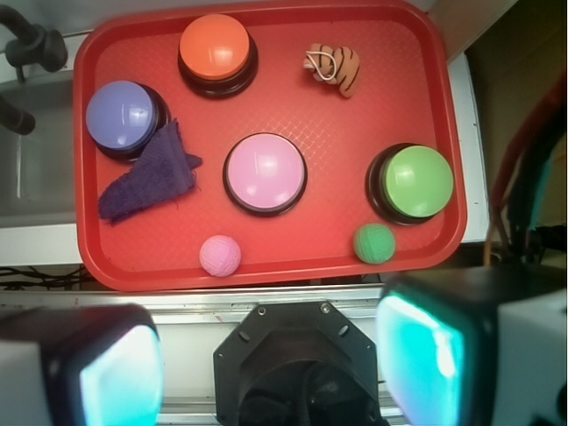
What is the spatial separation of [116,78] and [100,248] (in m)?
0.192

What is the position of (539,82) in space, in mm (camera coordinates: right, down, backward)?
(263, -132, -252)

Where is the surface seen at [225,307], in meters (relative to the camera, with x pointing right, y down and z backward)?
(-0.044, 0.091, -0.295)

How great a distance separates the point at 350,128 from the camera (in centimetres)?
31.9

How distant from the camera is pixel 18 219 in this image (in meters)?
0.318

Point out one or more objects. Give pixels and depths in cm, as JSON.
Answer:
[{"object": "blue button", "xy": [125, 118], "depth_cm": 28.7}, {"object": "dark blue cloth", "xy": [146, 173], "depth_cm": 29.6}, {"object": "red tray", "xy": [292, 265], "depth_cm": 30.5}, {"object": "green ball", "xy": [374, 243], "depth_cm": 28.6}, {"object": "orange button", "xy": [216, 51], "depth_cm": 28.3}, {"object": "green button", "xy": [415, 182], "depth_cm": 28.1}]

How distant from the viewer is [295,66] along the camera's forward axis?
0.322 m

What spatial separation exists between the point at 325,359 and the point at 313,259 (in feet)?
0.388

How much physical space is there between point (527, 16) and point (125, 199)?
1.455 feet

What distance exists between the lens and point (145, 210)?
0.310m

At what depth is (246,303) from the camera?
29.6cm

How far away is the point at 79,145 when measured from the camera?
0.303 m

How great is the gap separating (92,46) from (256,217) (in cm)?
27.2

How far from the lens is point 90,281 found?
0.319m

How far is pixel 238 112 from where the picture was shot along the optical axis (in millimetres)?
317
